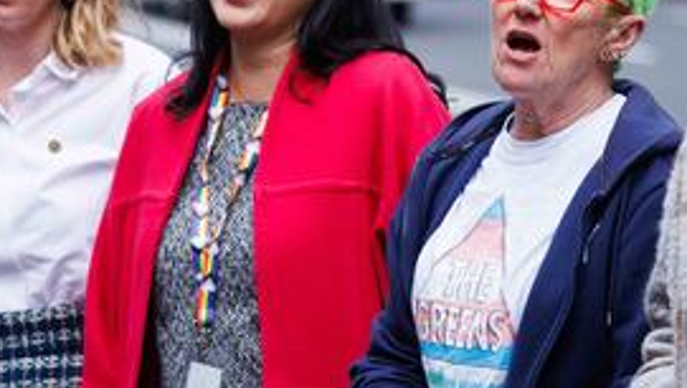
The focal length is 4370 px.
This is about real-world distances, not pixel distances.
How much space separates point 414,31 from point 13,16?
3900 centimetres

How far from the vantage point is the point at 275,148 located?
802 centimetres

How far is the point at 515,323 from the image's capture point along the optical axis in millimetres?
7154

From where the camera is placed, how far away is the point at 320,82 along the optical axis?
318 inches

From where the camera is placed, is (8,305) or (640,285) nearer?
(640,285)

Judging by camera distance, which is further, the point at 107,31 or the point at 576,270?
the point at 107,31

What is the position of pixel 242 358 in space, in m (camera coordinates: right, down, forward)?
(-0.18, 0.30, 7.94)

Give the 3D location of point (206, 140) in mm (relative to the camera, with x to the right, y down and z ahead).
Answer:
(-256, -100, 8189)

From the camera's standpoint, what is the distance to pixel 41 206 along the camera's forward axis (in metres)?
8.77

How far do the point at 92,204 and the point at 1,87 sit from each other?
41 cm

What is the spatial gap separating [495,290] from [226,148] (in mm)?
1067

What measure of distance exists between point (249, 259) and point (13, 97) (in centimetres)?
121

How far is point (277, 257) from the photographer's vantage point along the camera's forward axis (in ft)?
25.9

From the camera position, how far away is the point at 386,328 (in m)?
7.45

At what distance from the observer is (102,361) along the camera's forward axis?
8.30 m

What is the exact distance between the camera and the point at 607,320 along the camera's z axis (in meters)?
7.11

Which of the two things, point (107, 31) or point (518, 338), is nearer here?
point (518, 338)

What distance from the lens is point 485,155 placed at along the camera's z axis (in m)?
7.54

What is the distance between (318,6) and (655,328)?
1559mm

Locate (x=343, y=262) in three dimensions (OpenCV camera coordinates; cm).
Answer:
(0, 12, 793)

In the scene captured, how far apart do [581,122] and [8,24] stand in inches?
80.4
